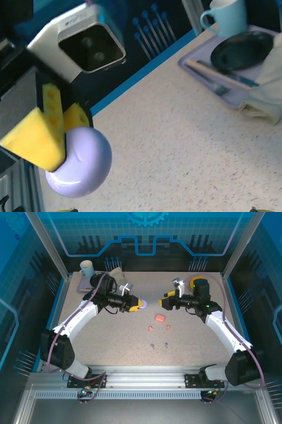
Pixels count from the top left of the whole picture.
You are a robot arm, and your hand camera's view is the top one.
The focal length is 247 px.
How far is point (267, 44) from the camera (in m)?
0.567
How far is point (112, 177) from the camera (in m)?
0.533
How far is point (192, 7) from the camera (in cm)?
80.4
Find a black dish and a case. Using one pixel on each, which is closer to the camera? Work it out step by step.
Black dish: at (243, 49), depth ≈ 60.7 cm
Case: at (80, 161), depth ≈ 15.9 cm
Depths: 15.9 < 60.7
Answer: case
